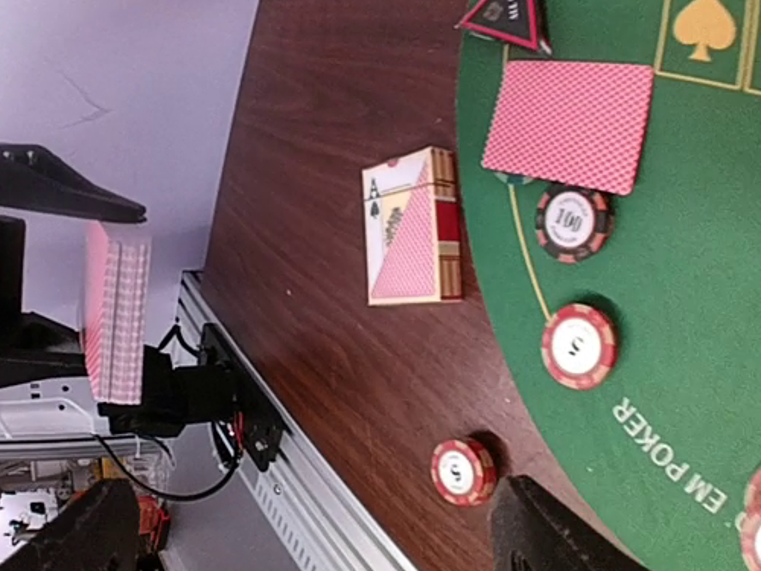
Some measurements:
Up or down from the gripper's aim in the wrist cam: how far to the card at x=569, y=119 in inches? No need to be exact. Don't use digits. Up by two inches
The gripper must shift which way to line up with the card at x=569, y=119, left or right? Right
